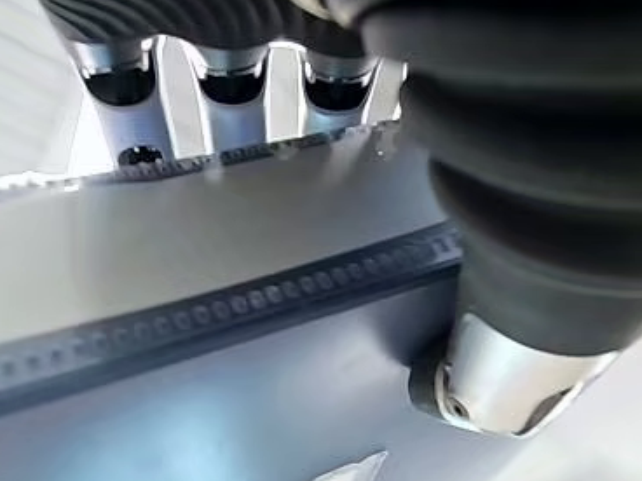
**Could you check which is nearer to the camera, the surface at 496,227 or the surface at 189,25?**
surface at 496,227

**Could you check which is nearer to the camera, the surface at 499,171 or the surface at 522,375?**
surface at 499,171

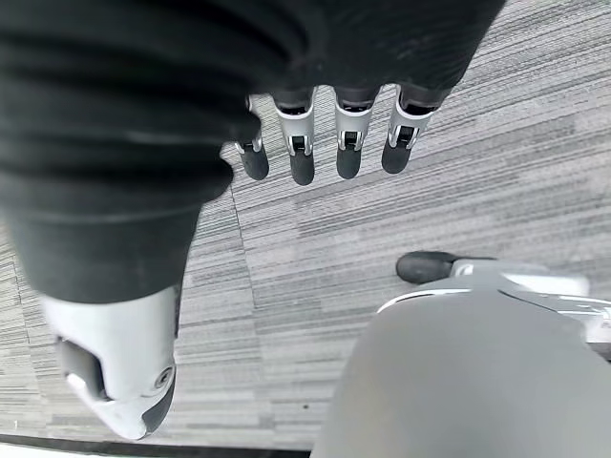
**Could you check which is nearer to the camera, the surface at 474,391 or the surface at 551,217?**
surface at 474,391

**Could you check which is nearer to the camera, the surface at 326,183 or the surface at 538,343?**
surface at 538,343

